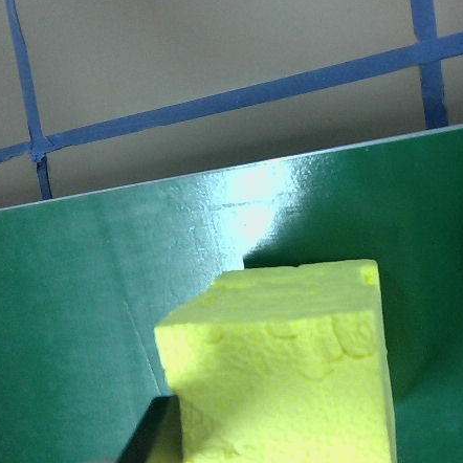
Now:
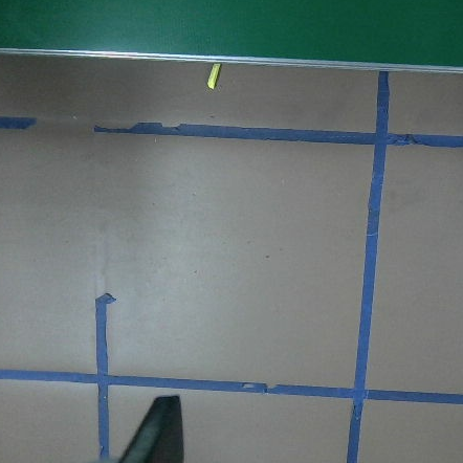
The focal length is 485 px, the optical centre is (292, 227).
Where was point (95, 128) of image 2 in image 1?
out of view
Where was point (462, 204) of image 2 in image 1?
out of view
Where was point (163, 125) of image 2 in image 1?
out of view
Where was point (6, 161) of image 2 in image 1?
out of view
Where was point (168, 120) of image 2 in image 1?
out of view
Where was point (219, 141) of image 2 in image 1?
out of view
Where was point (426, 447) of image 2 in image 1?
out of view
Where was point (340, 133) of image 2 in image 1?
out of view
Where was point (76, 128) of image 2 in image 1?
out of view
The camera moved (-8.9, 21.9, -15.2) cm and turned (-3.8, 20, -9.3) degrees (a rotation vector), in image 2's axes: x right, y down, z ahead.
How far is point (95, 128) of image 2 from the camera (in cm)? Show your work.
Match in image 1: out of view, so can't triangulate
Depth ≈ 42.7 cm
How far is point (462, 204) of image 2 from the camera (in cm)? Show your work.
Match in image 1: out of view, so can't triangulate
Depth ≈ 43.3 cm
